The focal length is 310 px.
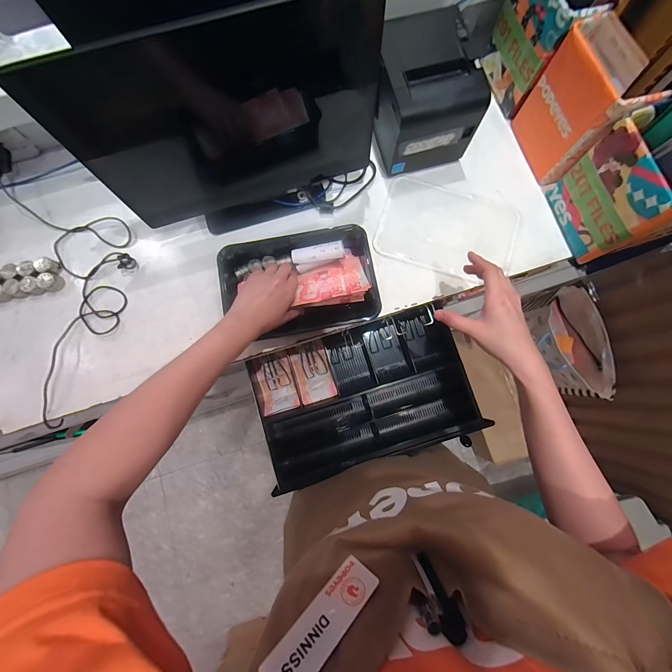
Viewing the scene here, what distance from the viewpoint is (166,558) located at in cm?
118.0

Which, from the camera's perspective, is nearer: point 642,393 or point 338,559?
point 338,559

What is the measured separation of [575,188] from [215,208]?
578 millimetres

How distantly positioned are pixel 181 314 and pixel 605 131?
66.3cm

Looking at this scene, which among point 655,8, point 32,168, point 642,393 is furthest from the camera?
point 642,393

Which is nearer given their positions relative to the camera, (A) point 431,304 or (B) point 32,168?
(A) point 431,304

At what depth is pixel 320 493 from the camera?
1.525 ft

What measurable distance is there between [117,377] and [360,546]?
0.460m

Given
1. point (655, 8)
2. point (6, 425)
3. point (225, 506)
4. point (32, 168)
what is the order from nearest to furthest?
1. point (655, 8)
2. point (6, 425)
3. point (32, 168)
4. point (225, 506)

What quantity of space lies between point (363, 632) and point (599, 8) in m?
0.709

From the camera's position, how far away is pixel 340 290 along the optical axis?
0.459 metres

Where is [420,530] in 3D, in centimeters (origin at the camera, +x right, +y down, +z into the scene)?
(5.5, 12.7, 20.1)

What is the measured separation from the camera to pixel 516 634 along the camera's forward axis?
0.542 ft

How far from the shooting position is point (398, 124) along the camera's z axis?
1.424ft

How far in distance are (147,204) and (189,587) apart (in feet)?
4.359

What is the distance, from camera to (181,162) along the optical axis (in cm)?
54.3

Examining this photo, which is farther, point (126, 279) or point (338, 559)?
point (126, 279)

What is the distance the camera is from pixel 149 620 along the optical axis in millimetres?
196

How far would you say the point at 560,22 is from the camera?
412 millimetres

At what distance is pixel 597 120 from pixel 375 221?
0.315 metres

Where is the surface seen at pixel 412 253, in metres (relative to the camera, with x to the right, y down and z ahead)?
(0.130, -0.140, 0.526)

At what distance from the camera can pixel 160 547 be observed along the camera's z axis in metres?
1.193

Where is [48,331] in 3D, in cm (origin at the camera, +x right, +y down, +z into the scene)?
(-47.0, -0.7, 50.4)
